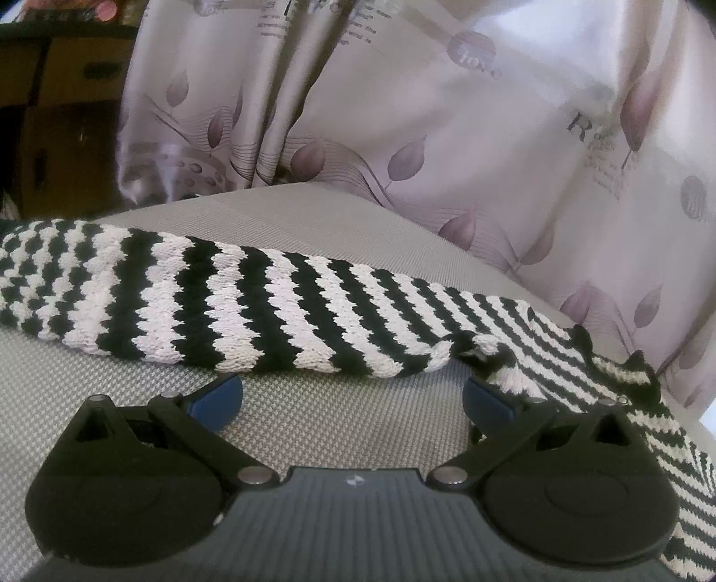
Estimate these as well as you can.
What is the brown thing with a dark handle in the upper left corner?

It looks like a piece of wooden furniture, such as a cabinet or a set of drawers.

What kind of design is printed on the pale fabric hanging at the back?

It has leaves, wavy lines and some printed lettering on it.

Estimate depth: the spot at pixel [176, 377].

~14.9 centimeters

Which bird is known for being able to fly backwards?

The hummingbird

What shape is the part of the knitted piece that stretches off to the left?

It is a long, narrow strip, like a sleeve.

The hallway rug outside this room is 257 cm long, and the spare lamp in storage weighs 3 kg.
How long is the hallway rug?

257 cm

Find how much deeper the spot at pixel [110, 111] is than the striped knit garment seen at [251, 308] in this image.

~29.1 centimeters

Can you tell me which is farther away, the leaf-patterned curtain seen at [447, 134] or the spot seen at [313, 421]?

the leaf-patterned curtain

